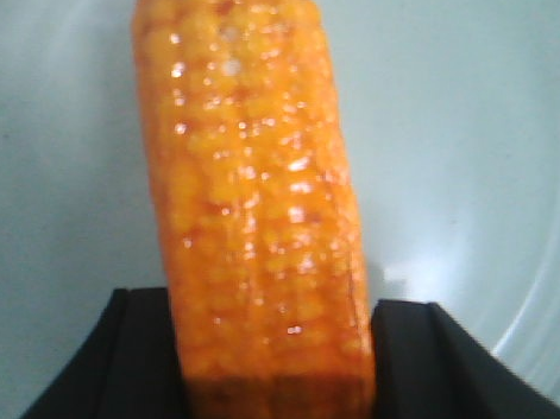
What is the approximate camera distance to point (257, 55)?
0.294ft

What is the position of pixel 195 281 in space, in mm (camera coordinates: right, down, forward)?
(-13, 11, 89)

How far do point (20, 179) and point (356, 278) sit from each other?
0.072m

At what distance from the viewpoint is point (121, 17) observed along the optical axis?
121 mm

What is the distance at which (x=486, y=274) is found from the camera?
0.139 m

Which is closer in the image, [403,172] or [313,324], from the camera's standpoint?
[313,324]

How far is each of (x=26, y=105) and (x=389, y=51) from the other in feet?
0.257

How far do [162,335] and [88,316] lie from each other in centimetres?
3.6

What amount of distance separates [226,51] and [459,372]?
0.197 feet

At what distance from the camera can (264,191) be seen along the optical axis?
0.293 ft

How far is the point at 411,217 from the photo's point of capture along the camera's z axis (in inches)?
5.37

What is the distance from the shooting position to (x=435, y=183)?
13.6 cm

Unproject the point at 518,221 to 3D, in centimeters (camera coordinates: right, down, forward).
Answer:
(5.6, 0.3, 13.8)

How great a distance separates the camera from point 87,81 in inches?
4.75

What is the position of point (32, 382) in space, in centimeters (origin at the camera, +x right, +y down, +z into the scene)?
(-5.2, 3.7, 12.5)

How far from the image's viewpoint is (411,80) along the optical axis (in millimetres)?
133

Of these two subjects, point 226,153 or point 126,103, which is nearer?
point 226,153

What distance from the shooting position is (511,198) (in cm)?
13.8

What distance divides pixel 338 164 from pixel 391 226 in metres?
0.046

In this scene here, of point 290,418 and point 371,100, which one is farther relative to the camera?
point 371,100
